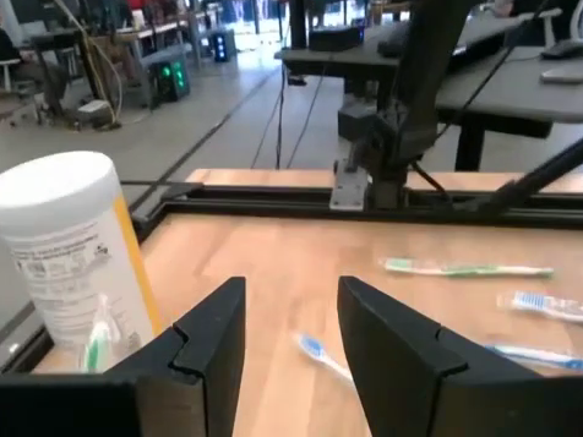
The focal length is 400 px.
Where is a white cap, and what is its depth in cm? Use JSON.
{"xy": [52, 192], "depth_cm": 29.9}
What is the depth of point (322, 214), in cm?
61.8
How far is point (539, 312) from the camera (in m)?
0.410
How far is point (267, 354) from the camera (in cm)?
40.7
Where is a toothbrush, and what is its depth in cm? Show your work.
Pixel: (308, 343)
Edge pixels: (298, 334), (344, 378)
Span in the image = sqrt((344 - 298)^2 + (378 - 334)^2) = 64 px
Real span: about 6.4 cm
Depth = focal length * real span / span in the image = 400 * 6.4 / 64 = 40.0 cm
